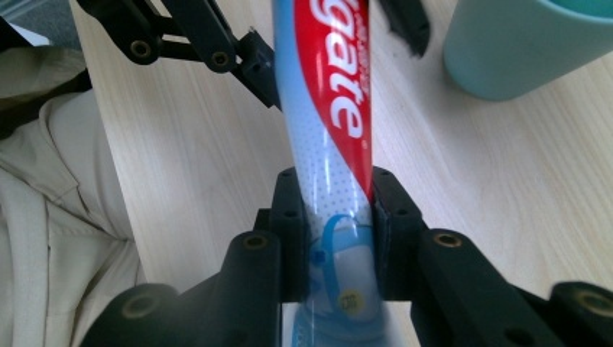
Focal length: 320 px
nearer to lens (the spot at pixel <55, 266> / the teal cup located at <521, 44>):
The teal cup located at <521, 44>
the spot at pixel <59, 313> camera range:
28.1 centimeters
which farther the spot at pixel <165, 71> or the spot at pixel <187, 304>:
The spot at pixel <165, 71>
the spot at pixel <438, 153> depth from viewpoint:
21.6 centimeters
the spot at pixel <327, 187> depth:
7.8 centimeters
